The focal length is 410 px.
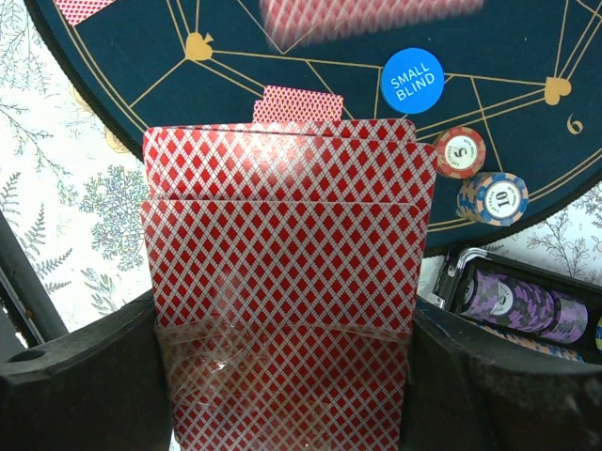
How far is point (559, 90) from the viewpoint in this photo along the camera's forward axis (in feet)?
1.119

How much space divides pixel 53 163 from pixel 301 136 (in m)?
0.298

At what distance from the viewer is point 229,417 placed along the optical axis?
109mm

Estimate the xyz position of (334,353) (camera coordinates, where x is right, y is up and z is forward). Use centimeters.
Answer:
(0.8, -3.2, 10.2)

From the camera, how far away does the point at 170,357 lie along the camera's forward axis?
104 millimetres

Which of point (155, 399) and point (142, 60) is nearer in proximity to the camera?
point (155, 399)

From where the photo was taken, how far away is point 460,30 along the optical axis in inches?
12.89

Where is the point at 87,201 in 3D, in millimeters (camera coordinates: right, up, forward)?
(-173, 19, 320)

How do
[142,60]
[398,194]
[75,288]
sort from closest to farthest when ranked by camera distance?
[398,194], [142,60], [75,288]

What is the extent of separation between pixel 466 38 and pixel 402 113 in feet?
0.255

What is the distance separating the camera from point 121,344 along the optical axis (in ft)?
0.268

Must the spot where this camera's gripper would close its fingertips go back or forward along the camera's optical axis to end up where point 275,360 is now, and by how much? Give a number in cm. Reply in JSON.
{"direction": "back", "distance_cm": 4.6}

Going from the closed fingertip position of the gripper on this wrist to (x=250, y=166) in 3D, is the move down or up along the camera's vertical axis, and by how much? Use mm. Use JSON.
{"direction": "up", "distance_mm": 34}

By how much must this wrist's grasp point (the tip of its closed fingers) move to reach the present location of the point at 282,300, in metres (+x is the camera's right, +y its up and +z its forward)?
(0.003, 0.002, -0.050)

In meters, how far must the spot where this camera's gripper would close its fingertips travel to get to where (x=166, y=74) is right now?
0.232

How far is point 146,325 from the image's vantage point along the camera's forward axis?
95 millimetres

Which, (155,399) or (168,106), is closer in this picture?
(155,399)

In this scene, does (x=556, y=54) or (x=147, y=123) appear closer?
(x=147, y=123)

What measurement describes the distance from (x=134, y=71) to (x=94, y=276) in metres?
0.168

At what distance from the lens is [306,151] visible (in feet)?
0.302

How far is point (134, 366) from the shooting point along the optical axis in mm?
86

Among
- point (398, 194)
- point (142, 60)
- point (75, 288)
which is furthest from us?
point (75, 288)

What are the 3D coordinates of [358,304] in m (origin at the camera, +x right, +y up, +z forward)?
(0.014, -0.019, 0.098)

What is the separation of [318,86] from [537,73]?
18.0 cm

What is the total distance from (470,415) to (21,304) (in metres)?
0.373

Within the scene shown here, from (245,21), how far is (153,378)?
28.8 cm

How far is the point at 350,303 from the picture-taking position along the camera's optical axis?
0.098m
